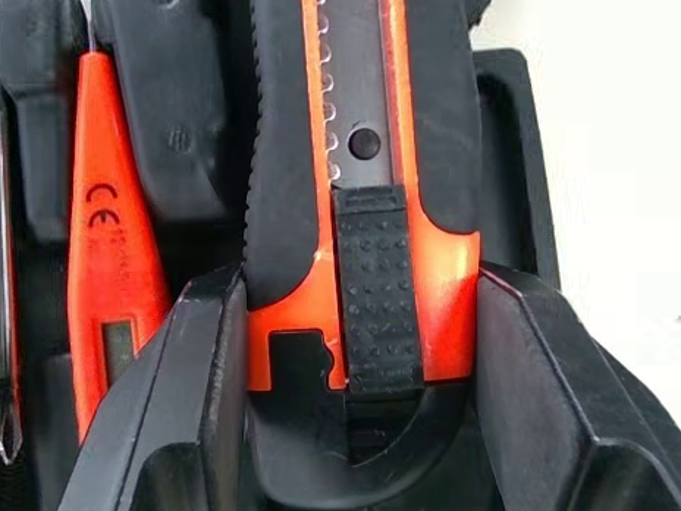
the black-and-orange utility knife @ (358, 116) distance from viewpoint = 9 cm
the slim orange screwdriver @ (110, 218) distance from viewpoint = 10 cm
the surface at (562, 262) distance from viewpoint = 13 cm
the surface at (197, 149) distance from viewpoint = 10 cm
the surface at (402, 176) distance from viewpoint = 9 cm
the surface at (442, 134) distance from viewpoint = 9 cm
